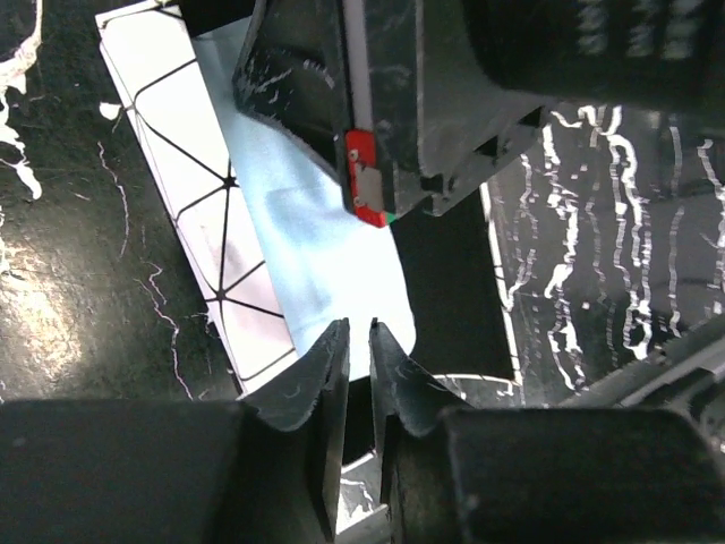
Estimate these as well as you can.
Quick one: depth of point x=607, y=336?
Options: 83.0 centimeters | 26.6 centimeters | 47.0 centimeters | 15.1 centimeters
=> 26.6 centimeters
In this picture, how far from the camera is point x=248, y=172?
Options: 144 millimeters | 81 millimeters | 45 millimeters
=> 144 millimeters
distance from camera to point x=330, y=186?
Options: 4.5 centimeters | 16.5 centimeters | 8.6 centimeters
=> 16.5 centimeters
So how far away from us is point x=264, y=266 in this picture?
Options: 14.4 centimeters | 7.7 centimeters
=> 14.4 centimeters
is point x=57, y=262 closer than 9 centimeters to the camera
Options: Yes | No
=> No
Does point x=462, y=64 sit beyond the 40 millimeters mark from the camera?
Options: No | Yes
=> Yes
